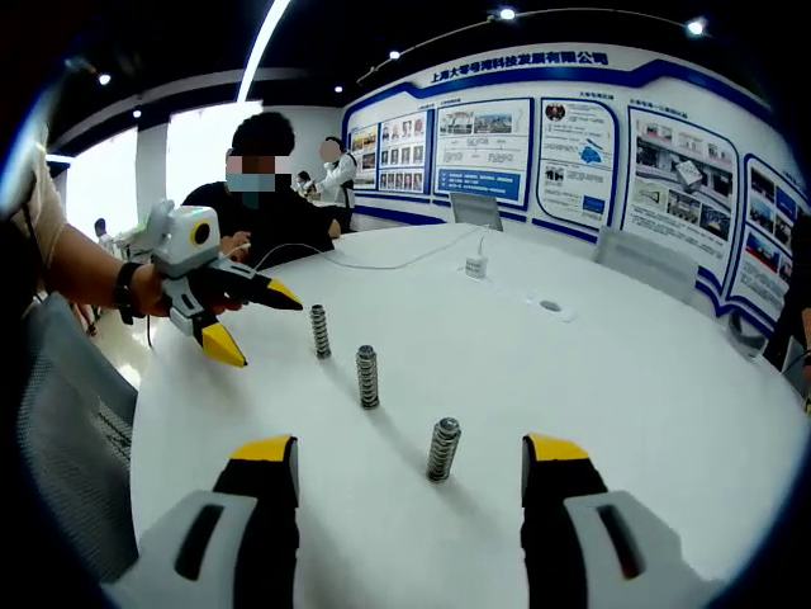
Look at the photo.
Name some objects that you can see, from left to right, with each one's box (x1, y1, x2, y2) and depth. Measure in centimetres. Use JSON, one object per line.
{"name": "metal spring bolt", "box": [310, 304, 331, 359], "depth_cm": 25.5}
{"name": "white wall poster", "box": [350, 124, 378, 190], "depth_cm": 350.8}
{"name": "metal spring bolt", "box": [356, 345, 379, 409], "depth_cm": 19.9}
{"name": "white wall poster", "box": [379, 112, 428, 194], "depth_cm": 289.4}
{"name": "metal spring bolt", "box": [426, 417, 461, 482], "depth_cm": 13.2}
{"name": "white wall poster", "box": [435, 99, 531, 207], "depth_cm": 209.7}
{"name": "white office chair", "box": [450, 193, 503, 232], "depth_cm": 152.4}
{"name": "white power adapter", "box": [465, 236, 488, 279], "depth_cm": 49.8}
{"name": "white wall poster", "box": [537, 99, 617, 228], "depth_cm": 146.7}

